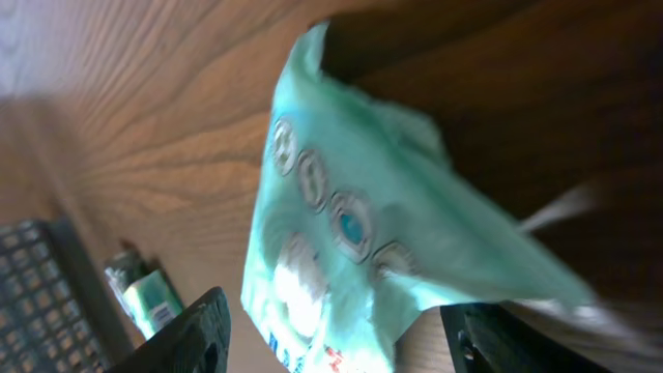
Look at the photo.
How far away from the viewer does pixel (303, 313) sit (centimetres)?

9.5 cm

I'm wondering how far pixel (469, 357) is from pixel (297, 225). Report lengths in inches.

2.1 in

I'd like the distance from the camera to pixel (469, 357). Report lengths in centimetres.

8.2 cm

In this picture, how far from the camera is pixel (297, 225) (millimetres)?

90 mm

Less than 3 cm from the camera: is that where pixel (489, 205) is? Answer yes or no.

no

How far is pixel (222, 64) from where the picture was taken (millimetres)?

127 mm

